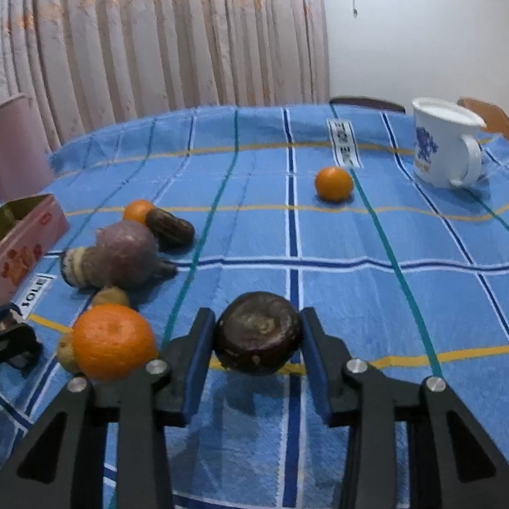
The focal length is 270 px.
Q1. In image pixel coordinates, with x growing rightward, does the small orange at [113, 341] have a smaller x value than the white mug?
A1. yes

Q2. If this photo were rotated 180 degrees, which would then sit nearer the top edge, the white mug or the small orange at [113, 341]?
A2. the small orange

Q3. If you cut the picture in two and binned the half with the white mug, which half, left or right, did you bin?
A3. right

Q4. If you crop this photo from the bottom edge upward, is the white mug the last of the two to be cut away, compared with the small orange at [113, 341]?
A4. yes

Q5. A list sorted from nearest to farthest from the camera puts the white mug before the dark oblong fruit at [258, 330]. Is that order correct or wrong?
A5. wrong

Q6. Scanning the image like a line of English text, which would you come to first, the dark oblong fruit at [258, 330] or the smaller orange at [138, 209]?
A6. the smaller orange

